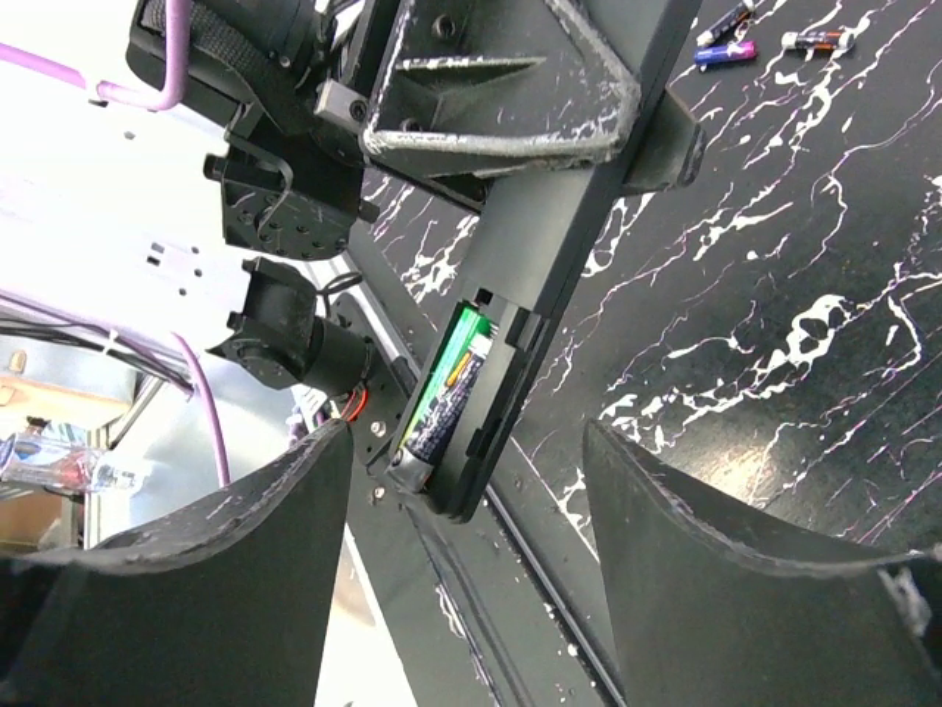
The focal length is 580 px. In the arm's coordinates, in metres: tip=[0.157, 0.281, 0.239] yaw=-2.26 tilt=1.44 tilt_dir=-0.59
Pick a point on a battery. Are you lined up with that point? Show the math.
Battery: at (792, 40)
Where the gripper would land if lowered straight down: (469, 434)
Error right in the picture ~ 0.117 m
Error up in the picture ~ 0.317 m
Picture right, in the arm's axes = (cos(yaw), sin(yaw)) = (cos(-2.26), sin(-2.26)) = (-0.636, -0.772)
Picture up, in the arm's axes = (-sin(yaw), cos(yaw)) = (0.772, -0.636)
Move = error right * picture right + error up * picture up = 0.117 * (-0.636, -0.772) + 0.317 * (0.772, -0.636) = (0.170, -0.292) m
Target = tip + move = (0.157, 0.281) + (0.170, -0.292) = (0.327, -0.011) m
Length of the move = sqrt(0.170**2 + (-0.292)**2) = 0.338 m
Lined up (within 0.02 m)? 0.338 >= 0.02, so no
